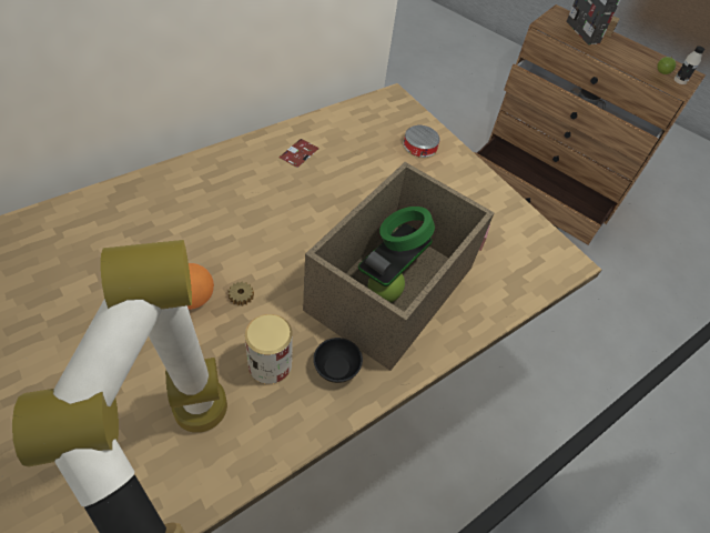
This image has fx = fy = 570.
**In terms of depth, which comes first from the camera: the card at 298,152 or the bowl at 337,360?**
bowl

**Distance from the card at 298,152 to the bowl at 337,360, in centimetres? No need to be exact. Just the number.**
55

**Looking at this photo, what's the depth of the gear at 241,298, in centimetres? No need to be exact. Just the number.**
106

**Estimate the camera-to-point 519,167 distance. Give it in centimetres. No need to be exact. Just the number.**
270

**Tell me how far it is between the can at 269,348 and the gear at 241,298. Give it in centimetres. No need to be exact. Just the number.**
19

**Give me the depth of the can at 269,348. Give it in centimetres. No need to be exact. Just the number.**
90

